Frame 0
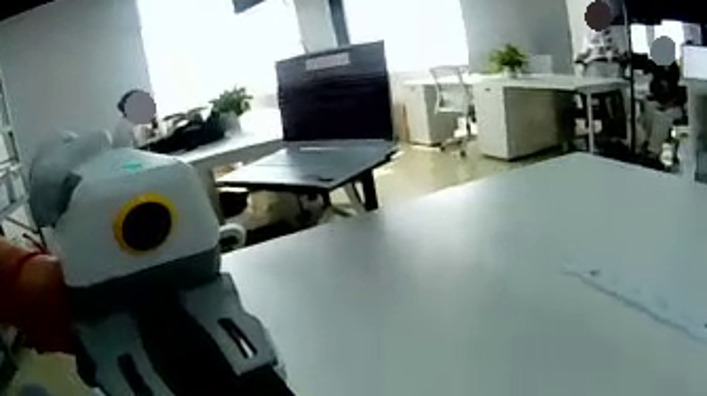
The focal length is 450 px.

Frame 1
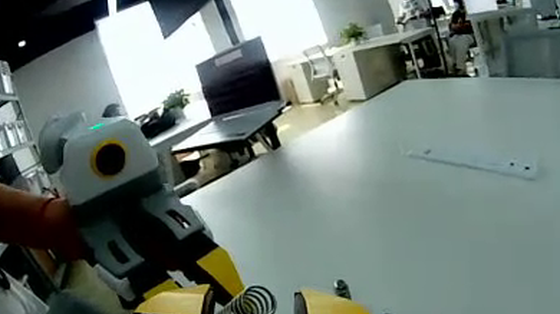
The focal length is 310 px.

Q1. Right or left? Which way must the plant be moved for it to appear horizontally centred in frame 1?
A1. right

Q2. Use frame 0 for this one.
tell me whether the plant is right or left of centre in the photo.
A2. left

